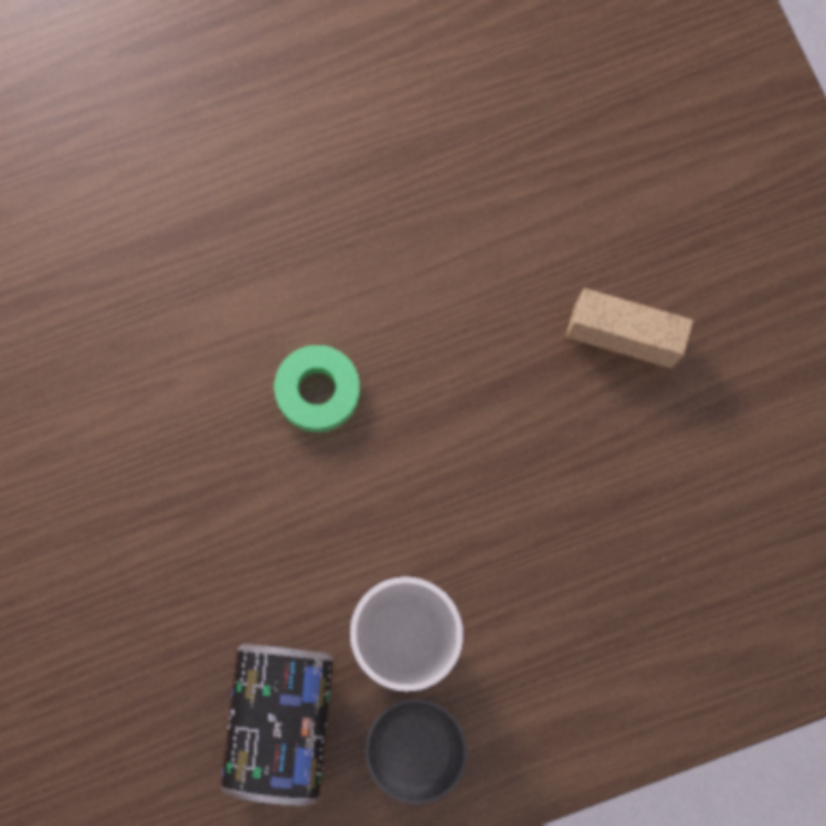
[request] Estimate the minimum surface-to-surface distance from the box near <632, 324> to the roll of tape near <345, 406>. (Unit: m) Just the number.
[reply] 0.174
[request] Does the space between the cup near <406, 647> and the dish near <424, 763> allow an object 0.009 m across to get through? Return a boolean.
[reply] True
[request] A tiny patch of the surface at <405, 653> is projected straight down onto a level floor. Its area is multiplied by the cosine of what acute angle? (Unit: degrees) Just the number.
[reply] 0
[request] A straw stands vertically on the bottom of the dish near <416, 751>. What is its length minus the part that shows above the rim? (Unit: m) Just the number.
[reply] 0.017
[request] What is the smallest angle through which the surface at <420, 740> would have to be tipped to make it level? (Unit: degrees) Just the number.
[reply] 0
